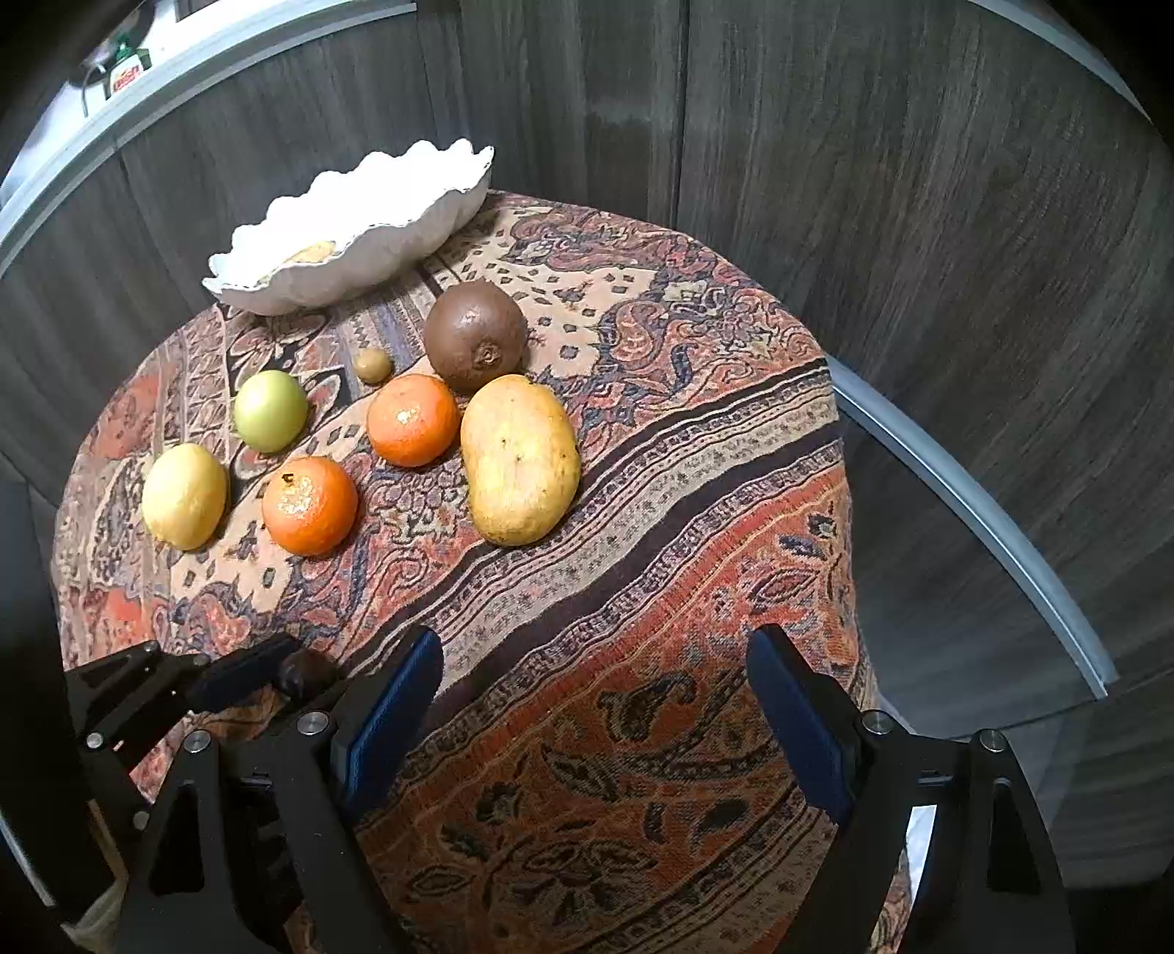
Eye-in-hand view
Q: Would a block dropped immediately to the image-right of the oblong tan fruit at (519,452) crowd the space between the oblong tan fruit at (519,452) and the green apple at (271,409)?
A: No.
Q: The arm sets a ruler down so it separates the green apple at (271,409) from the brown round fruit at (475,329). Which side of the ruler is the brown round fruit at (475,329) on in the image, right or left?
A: Right.
